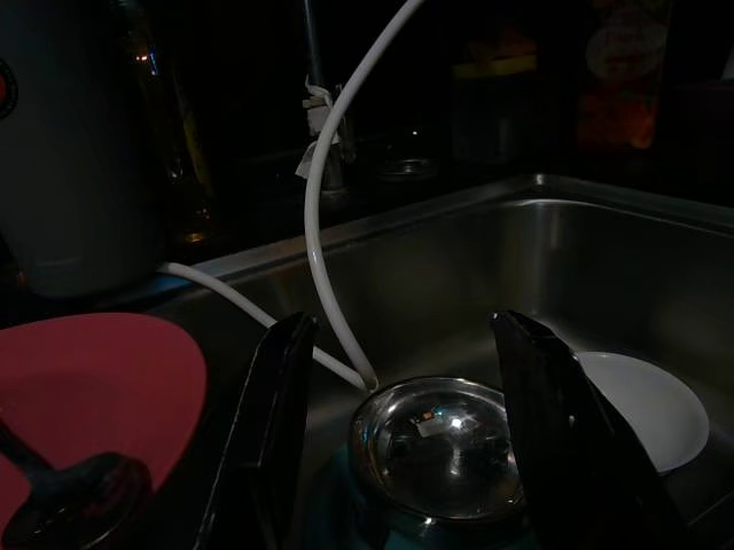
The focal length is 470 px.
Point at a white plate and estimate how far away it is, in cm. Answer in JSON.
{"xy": [666, 415], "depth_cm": 42.0}
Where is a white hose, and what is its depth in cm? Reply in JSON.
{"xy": [340, 325], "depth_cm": 32.5}
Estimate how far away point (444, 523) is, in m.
0.318
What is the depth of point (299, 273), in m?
0.440
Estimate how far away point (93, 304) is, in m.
0.367
